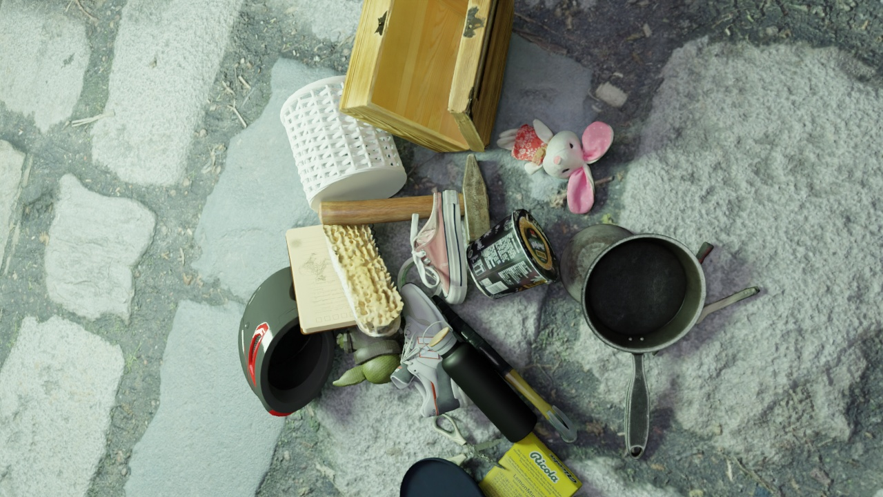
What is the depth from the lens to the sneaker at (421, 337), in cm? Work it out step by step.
Opposite edges: (414, 284), (430, 417)
Physical size parallel to the image plane ≈ 22.9 cm
Size in pixels = √((430 - 414)² + (417 - 284)²) = 134 px
Focal length ≈ 630 px
Depth = focal length · physical size / size in pixels = 630 · 22.9 / 134 = 107.7 cm
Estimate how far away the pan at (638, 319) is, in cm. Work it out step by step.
Opposite edges: (665, 236), (628, 454)
Physical size parallel to the image plane ≈ 34.0 cm
Size in pixels = √((665 - 628)² + (454 - 236)²) = 221 px
Depth = focal length · physical size / size in pixels = 630 · 34.0 / 221 = 96.9 cm
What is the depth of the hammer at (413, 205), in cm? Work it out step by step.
Opposite edges: (322, 224), (481, 171)
Physical size parallel to the image plane ≈ 29.6 cm
Size in pixels = √((481 - 322)² + (224 - 171)²) = 168 px
Depth = focal length · physical size / size in pixels = 630 · 29.6 / 168 = 111.0 cm
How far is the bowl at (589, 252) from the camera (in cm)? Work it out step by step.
Opposite edges: (621, 227), (569, 294)
Physical size parallel to the image plane ≈ 13.8 cm
Size in pixels = √((621 - 569)² + (294 - 227)²) = 85 px
Depth = focal length · physical size / size in pixels = 630 · 13.8 / 85 = 102.3 cm
